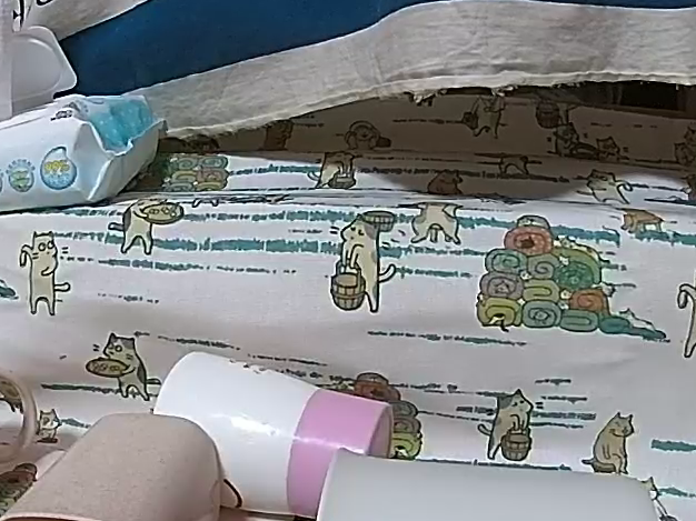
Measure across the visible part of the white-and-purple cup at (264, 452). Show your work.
Physical size: about 6.9 cm
Edge pixels: (247, 510), (287, 375)
Apparent size = sqrt((287 - 247)^2 + (510 - 375)^2) = 141 px
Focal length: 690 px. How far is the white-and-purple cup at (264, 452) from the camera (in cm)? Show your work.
Depth = focal length * physical size / apparent size = 690 * 6.9 / 141 = 33.8 cm
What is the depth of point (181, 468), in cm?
27.2
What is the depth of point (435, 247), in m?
0.368
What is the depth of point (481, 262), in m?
0.365
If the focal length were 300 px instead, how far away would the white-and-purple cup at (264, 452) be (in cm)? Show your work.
Depth = focal length * physical size / apparent size = 300 * 6.9 / 141 = 14.7 cm
